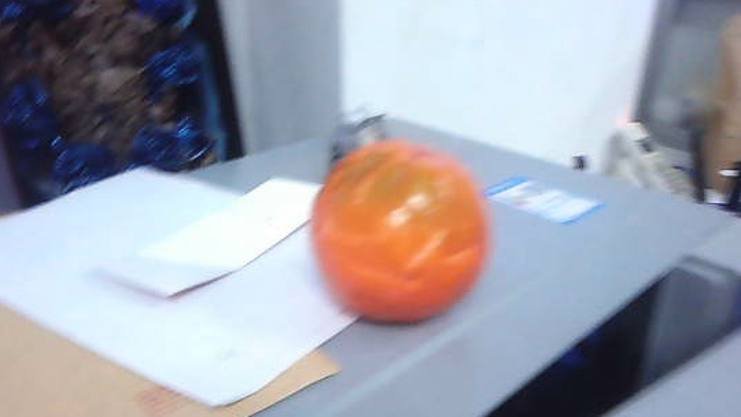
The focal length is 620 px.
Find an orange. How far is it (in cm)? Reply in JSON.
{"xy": [397, 231], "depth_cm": 23.0}
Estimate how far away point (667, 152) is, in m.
1.12
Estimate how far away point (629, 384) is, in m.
0.36
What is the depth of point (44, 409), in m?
0.21
